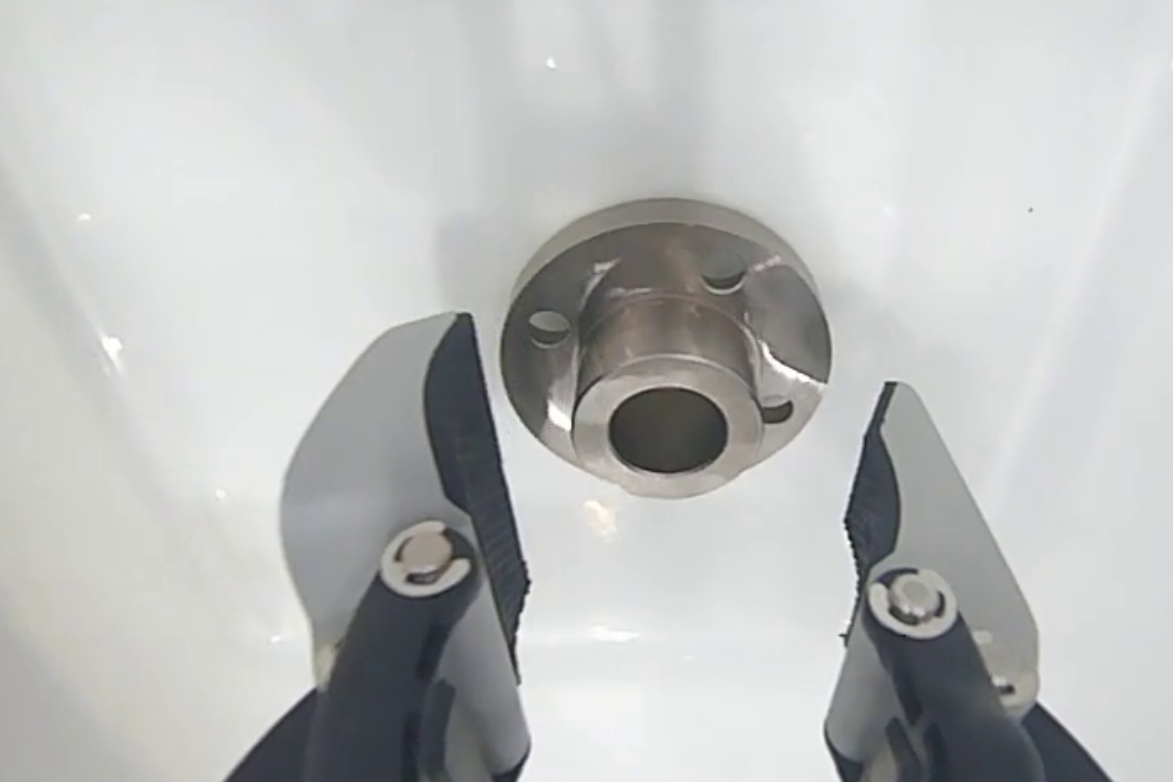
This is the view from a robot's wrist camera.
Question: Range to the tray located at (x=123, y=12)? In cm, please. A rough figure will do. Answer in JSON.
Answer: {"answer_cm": 11}

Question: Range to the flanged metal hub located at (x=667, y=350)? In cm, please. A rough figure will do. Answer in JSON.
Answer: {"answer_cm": 12}

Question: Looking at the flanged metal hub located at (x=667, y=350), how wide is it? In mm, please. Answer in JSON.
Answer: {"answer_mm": 54}

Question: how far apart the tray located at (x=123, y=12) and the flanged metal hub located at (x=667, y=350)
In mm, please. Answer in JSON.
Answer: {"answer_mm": 89}

